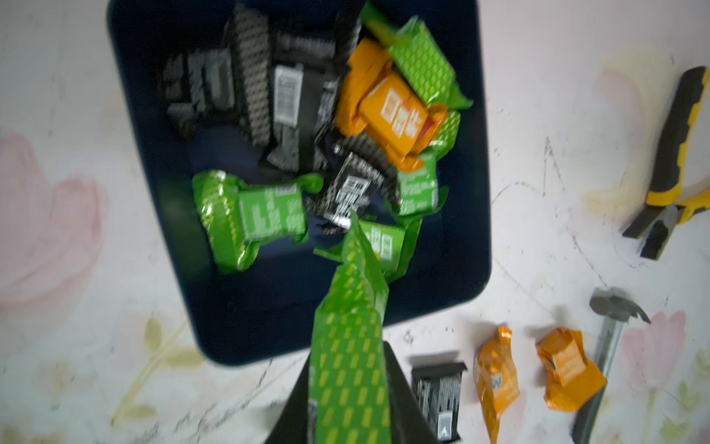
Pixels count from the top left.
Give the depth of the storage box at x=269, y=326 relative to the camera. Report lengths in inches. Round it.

7in

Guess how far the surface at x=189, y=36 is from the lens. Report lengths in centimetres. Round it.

14cm

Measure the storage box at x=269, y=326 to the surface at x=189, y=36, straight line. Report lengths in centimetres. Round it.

18cm

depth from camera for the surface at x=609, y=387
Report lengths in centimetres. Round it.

29cm

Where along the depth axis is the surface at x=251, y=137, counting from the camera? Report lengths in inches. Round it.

6in

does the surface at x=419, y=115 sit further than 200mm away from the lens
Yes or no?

No

